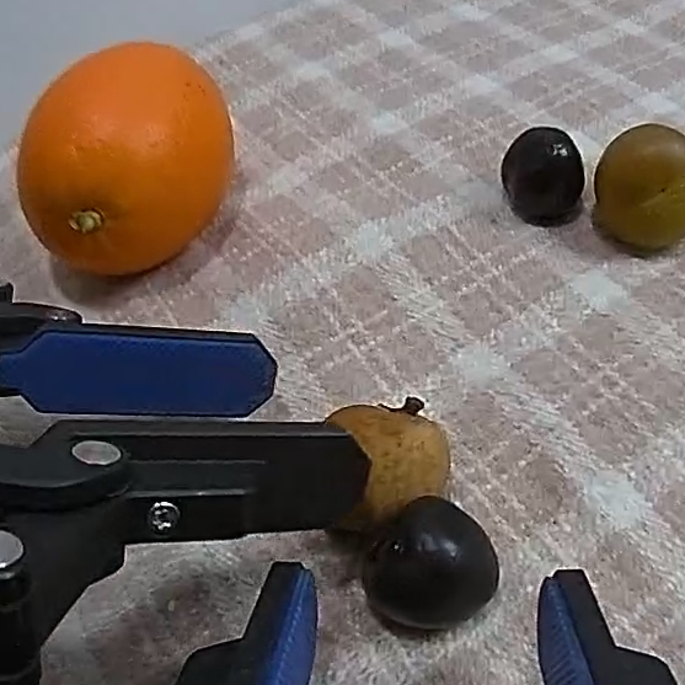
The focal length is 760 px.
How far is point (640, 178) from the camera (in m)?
0.190
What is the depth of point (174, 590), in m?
0.156
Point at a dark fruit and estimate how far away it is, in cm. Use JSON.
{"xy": [429, 572], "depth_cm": 13.6}
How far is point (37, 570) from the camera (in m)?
0.078
